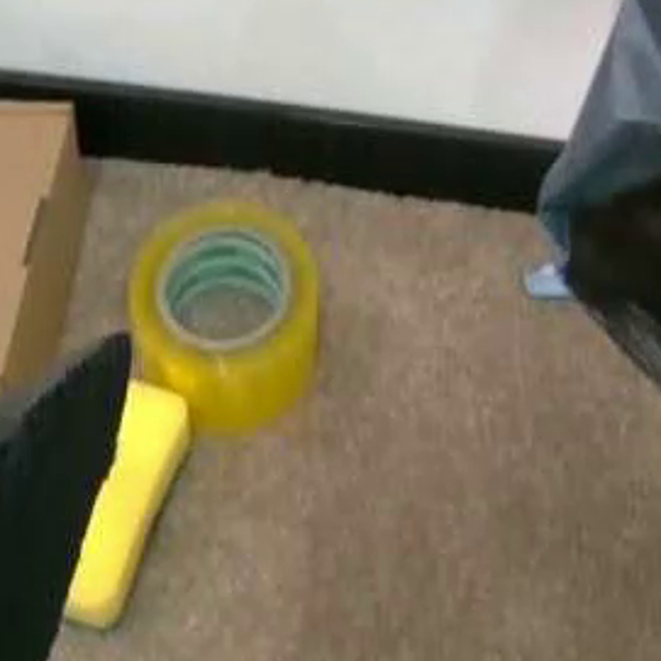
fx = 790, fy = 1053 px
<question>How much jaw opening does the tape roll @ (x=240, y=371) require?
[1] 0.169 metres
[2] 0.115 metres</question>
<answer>2</answer>
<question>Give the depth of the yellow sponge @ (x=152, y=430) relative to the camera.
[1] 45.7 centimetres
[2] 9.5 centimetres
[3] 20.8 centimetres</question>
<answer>1</answer>
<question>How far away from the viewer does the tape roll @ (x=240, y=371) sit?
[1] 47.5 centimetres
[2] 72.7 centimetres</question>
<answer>1</answer>
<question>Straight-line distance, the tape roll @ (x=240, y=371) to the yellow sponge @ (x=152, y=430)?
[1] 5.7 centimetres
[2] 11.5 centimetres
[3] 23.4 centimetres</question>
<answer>1</answer>
